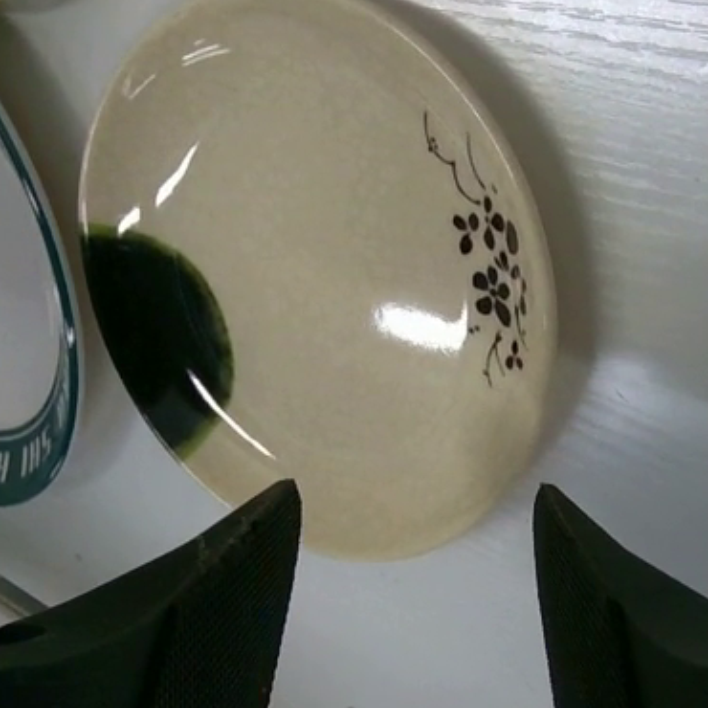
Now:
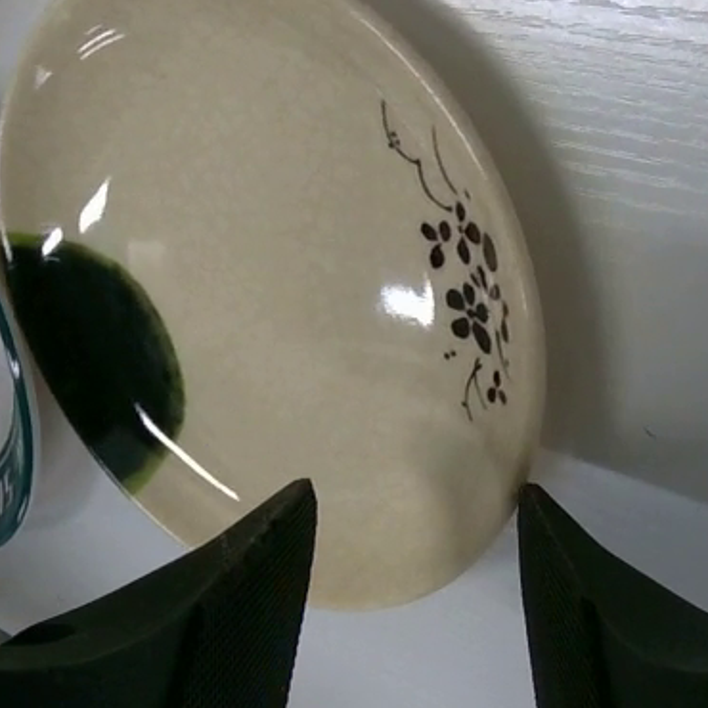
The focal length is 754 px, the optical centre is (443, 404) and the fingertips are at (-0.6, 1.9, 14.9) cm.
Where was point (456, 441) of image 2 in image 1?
[476, 406]
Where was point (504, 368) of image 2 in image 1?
[521, 338]
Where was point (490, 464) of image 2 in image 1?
[507, 424]
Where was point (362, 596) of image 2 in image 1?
[381, 547]
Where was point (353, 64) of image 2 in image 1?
[402, 81]
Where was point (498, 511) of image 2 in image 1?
[512, 467]
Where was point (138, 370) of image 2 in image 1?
[194, 346]
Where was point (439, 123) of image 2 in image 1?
[473, 128]
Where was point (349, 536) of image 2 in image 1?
[372, 495]
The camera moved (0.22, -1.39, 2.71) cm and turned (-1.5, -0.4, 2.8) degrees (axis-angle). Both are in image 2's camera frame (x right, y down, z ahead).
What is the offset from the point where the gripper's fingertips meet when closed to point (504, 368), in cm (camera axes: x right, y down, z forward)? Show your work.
Same point in image 1: (521, 338)
Lens distortion: small
With the camera's turn undone = (521, 338) rotated by (1.5, 0.4, -2.8) degrees = (523, 314)
Parallax in y = 314 - 368 = -54 px
Pixels from centre = 314 - 404 = -90 px
Depth = (focal length * move down - pixels from centre * move ahead) / parallax = (754 * (-1.39) - (-90) * 2.71) / (-54) = (-1048.06 - (-243.9)) / (-54) = -804.16 / (-54) = 14.9 cm
Right of the camera = (x - centre x) * depth / focal length = (504 - 443) * 14.9 / 754 = 1.2 cm
Down from the camera = (y - centre y) * depth / focal length = (368 - 404) * 14.9 / 754 = -0.7 cm
Offset = (right, down, depth) - fingertips = (1.2, -0.7, 14.9) - (-0.6, 1.9, 14.9) = (1.8, -2.6, 0.0) cm
Would closing now pinch that exact spot? no
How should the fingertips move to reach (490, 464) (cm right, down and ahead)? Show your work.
Same point in image 1: (507, 424)
Lens distortion: small
With the camera's turn undone = (507, 424) rotated by (1.5, 0.4, -2.8) degrees = (513, 401)
Parallax in y = 401 - 464 = -63 px
Pixels from centre = 401 - 404 = -3 px
Depth = (focal length * move down - pixels from centre * move ahead) / parallax = (754 * (-1.39) - (-3) * 2.71) / (-63) = (-1048.06 - (-8.13)) / (-63) = -1039.93 / (-63) = 16.5 cm
Right of the camera = (x - centre x) * depth / focal length = (490 - 443) * 16.5 / 754 = 1.0 cm
Down from the camera = (y - centre y) * depth / focal length = (464 - 404) * 16.5 / 754 = 1.3 cm
Offset = (right, down, depth) - fingertips = (1.0, 1.3, 16.5) - (-0.6, 1.9, 14.9) = (1.6, -0.6, 1.6) cm
Would closing now pinch that exact spot? maybe
